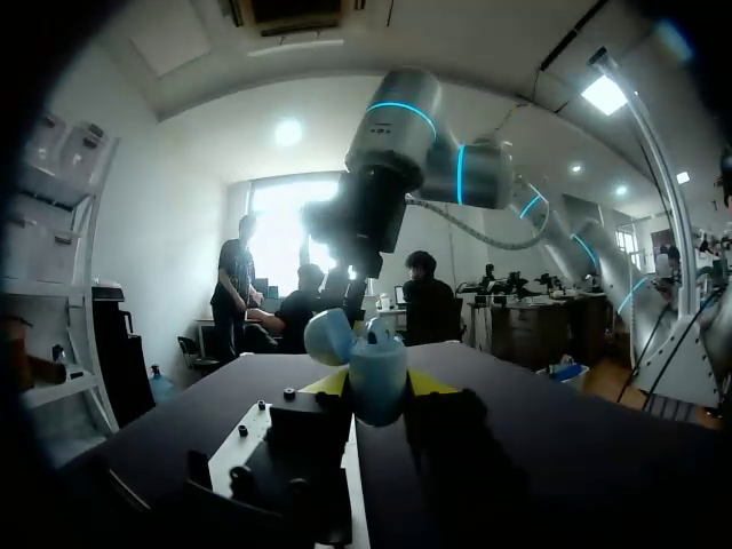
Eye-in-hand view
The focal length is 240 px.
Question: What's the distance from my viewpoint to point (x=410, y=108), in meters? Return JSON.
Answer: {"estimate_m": 0.22}

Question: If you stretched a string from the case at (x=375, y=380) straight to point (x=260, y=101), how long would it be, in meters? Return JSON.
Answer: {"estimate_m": 2.29}

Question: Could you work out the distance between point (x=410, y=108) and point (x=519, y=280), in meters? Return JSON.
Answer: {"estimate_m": 2.01}

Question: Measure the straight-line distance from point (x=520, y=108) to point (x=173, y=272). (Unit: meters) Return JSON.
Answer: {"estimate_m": 3.67}

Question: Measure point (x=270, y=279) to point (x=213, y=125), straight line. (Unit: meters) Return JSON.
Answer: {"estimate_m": 1.86}

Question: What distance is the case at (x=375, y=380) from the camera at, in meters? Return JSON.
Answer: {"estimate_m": 0.10}

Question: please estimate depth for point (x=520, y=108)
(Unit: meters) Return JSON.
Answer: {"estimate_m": 1.62}

